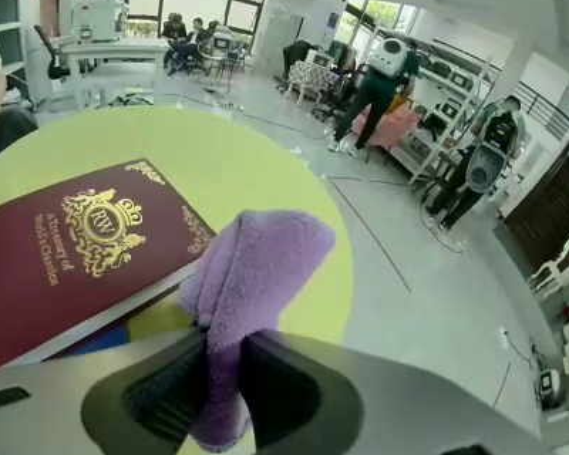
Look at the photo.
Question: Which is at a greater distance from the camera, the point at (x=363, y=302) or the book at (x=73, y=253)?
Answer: The point at (x=363, y=302), by depth.

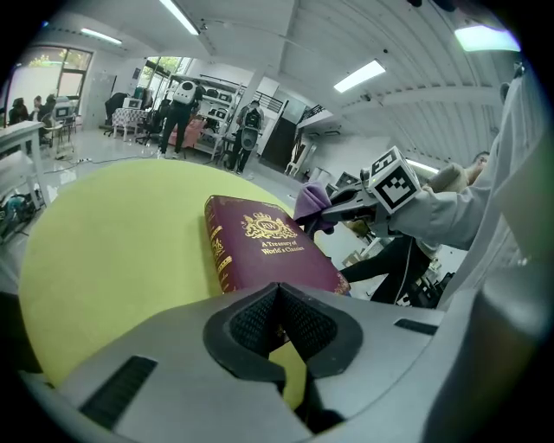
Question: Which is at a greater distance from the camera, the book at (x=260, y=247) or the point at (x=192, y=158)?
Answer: The point at (x=192, y=158), by depth.

